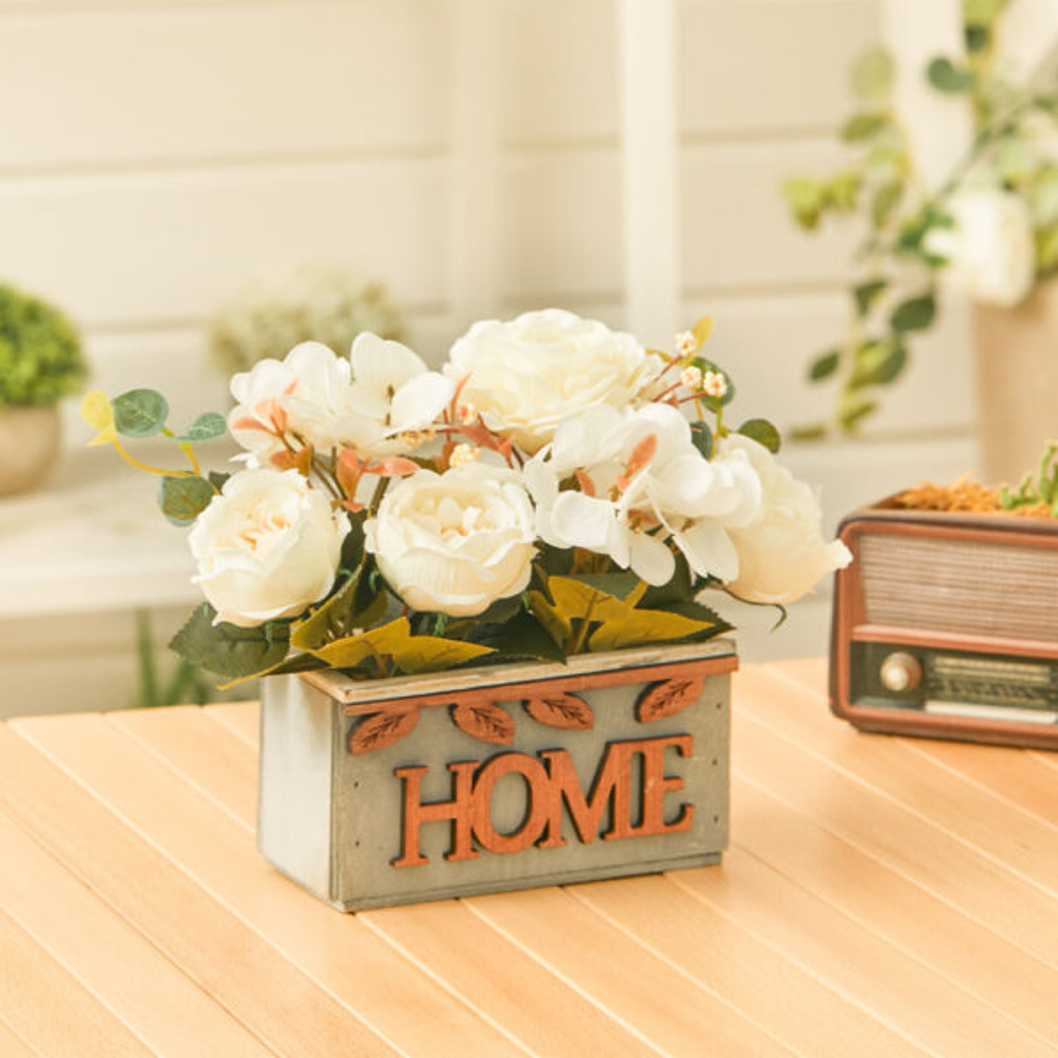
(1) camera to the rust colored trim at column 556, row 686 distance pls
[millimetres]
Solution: 1154 millimetres
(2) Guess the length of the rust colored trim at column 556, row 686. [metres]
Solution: 0.152 metres
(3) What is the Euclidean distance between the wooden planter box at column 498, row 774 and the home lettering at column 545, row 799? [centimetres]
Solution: 2.3 centimetres
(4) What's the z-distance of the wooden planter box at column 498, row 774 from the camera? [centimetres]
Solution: 115.2 centimetres
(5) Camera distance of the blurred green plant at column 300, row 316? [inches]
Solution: 97.6 inches
